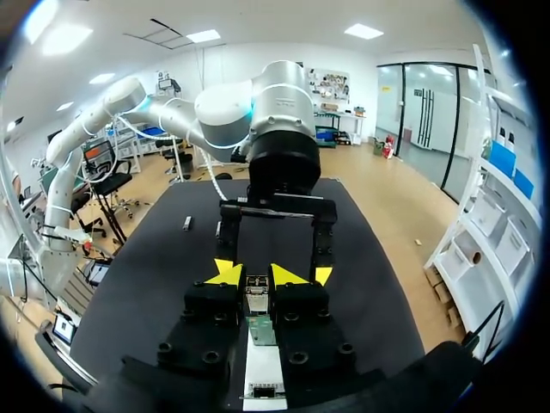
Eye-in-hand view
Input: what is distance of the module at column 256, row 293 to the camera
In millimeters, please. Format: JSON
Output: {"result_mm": 107}
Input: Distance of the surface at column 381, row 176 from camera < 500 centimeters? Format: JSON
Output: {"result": true}
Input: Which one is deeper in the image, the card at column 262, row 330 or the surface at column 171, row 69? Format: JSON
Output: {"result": "surface at column 171, row 69"}
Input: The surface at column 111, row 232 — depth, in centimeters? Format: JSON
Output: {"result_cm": 151.6}
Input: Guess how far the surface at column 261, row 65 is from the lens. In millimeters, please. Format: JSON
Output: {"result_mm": 3099}
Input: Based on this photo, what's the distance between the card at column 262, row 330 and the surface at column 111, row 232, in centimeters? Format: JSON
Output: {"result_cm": 223.8}
